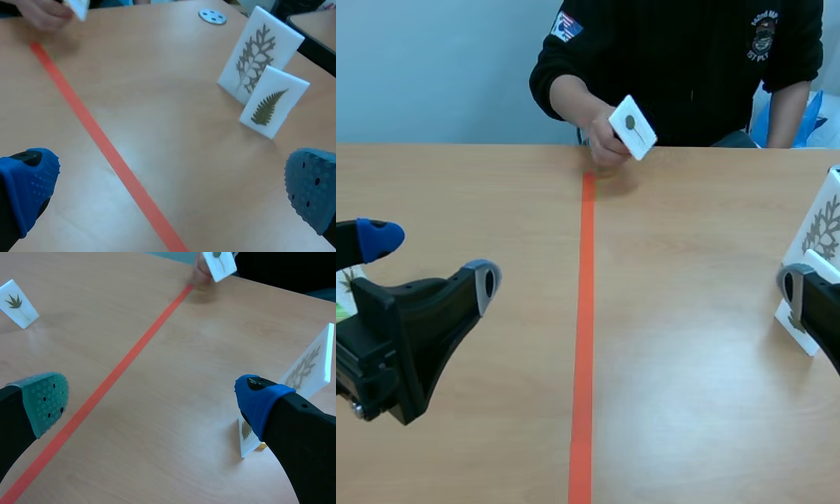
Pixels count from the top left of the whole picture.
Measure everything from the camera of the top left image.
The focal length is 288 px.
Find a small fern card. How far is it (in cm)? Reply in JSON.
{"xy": [272, 101], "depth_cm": 44.2}
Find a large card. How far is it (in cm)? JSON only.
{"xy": [258, 55], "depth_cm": 46.6}
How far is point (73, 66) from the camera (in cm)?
49.1
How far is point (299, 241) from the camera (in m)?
0.361
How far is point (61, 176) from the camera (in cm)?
35.1
